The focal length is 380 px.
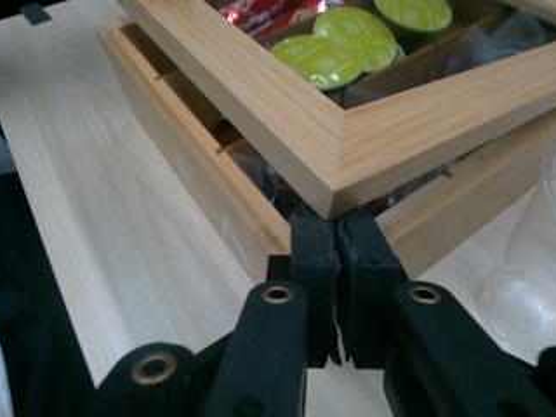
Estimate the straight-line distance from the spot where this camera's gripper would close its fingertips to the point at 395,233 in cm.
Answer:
3.1

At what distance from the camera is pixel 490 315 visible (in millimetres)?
187

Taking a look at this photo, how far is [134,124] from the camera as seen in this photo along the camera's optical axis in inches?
11.77

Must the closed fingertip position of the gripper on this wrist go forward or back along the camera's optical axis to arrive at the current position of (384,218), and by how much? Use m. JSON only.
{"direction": "forward", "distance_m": 0.022}

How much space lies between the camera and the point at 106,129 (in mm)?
298

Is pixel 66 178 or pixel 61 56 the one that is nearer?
pixel 66 178

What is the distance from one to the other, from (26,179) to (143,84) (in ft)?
0.422

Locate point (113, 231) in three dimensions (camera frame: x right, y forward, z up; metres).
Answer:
(-0.102, 0.239, -0.015)

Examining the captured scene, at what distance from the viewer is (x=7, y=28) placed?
0.401 meters

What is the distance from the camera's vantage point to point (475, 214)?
0.188 meters

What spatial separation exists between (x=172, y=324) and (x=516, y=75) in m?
0.200

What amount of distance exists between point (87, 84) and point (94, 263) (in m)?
0.187

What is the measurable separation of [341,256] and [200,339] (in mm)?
136

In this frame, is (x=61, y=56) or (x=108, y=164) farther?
(x=61, y=56)

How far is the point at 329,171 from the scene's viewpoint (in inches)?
3.54

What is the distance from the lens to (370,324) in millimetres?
75

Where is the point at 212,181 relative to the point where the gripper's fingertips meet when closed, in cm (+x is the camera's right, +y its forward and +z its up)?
(-4.2, 5.7, 1.8)

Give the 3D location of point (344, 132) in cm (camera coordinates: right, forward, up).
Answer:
(1.8, 10.2, 2.1)

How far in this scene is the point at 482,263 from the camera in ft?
0.690

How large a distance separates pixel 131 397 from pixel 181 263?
0.578ft

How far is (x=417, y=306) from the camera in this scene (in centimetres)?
6.5

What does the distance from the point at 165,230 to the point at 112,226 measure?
0.035 m

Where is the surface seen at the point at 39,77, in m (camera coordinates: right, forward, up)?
(-0.214, 0.345, 0.118)

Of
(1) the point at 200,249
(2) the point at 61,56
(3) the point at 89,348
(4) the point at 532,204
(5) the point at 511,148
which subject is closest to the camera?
(4) the point at 532,204

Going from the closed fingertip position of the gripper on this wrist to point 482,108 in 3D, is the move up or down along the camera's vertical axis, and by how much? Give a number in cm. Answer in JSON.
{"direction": "up", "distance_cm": 4.1}

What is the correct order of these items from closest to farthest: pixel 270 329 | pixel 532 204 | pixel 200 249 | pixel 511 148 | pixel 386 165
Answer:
1. pixel 270 329
2. pixel 386 165
3. pixel 532 204
4. pixel 511 148
5. pixel 200 249

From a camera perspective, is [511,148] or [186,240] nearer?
[511,148]
